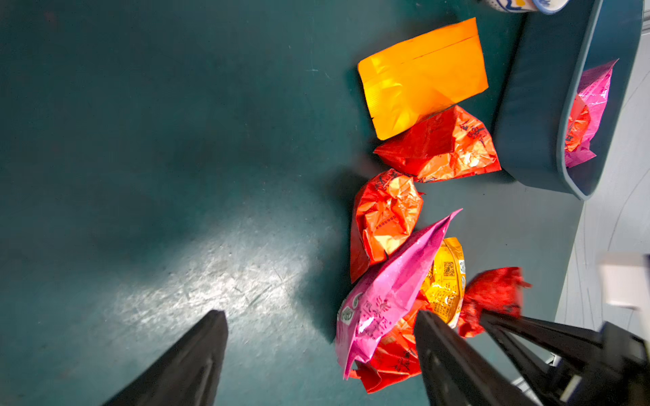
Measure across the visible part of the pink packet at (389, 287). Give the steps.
Real size ≈ 12.8 cm
Opposite edges: (337, 354), (447, 216)
Size in pixels = √((447 - 337)² + (354 - 216)²) = 176 px
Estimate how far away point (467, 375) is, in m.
0.068
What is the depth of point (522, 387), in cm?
43.2
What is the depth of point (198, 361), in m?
0.070
